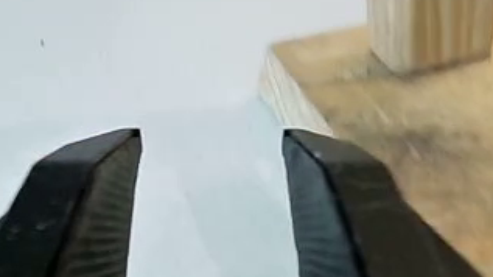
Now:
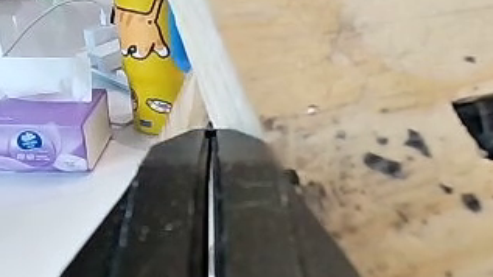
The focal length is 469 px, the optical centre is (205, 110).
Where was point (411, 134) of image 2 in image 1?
moved
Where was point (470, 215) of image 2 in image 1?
moved
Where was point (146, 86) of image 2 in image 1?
out of view
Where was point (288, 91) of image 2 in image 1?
moved
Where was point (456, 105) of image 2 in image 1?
out of view
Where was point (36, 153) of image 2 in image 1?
out of view
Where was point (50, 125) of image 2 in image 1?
out of view
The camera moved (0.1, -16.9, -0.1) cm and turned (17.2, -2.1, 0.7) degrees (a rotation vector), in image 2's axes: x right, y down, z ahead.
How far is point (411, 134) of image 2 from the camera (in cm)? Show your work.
In image 1: it moved, so can't triangulate
Depth by eye ~ 10.0 cm
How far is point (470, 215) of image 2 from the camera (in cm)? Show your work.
In image 1: it moved, so can't triangulate
Depth by eye ~ 9.1 cm
